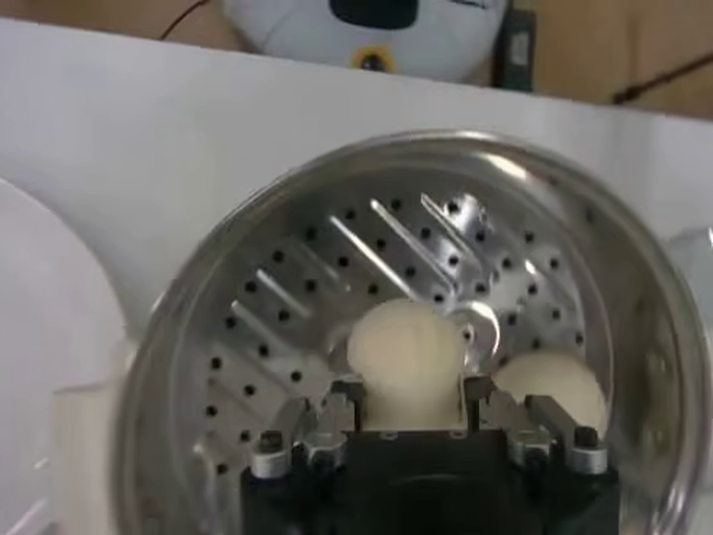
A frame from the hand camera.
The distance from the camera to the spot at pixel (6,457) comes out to 39.3 cm.
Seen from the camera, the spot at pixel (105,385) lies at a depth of 22.2 cm.
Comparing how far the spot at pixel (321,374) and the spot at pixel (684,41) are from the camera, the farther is the spot at pixel (684,41).
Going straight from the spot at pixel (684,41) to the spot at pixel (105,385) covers 159.1 cm.
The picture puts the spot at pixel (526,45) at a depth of 110.7 cm.
